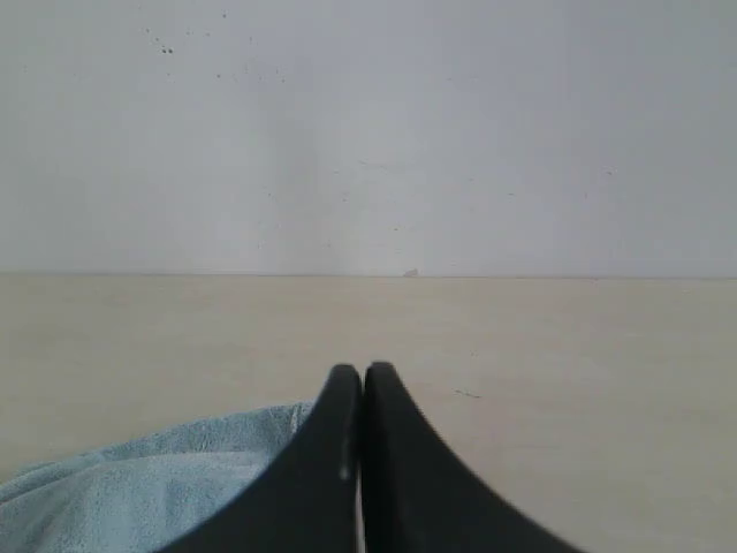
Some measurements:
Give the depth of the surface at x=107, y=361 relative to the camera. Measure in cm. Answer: Roughly 64.8 centimetres.
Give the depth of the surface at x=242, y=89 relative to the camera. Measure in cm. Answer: Roughly 68.9 centimetres.
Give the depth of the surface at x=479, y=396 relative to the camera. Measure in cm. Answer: Roughly 48.6 centimetres.
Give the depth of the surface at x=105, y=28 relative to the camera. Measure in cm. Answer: Roughly 70.8 centimetres.
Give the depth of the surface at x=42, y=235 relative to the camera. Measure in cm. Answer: Roughly 91.1 centimetres.
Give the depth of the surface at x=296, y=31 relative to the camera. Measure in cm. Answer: Roughly 63.8 centimetres.
